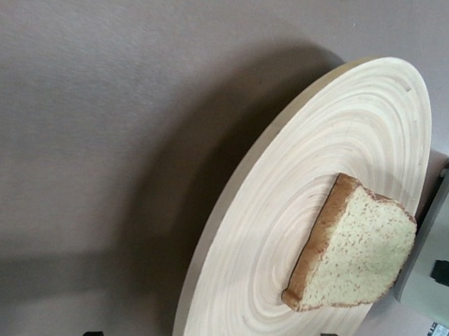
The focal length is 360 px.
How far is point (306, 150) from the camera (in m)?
0.229
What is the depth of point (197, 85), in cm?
17.9
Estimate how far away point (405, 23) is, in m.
0.301
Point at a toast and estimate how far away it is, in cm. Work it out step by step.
Location: (354, 255)
Opposite edges: (328, 305), (382, 196)
Span in the image = √((382 − 328)² + (305 − 196)²) = 122 px
Actual span ≈ 10.5 cm
Depth = focal length × actual span / span in the image = 360 × 10.5 / 122 = 31.0 cm
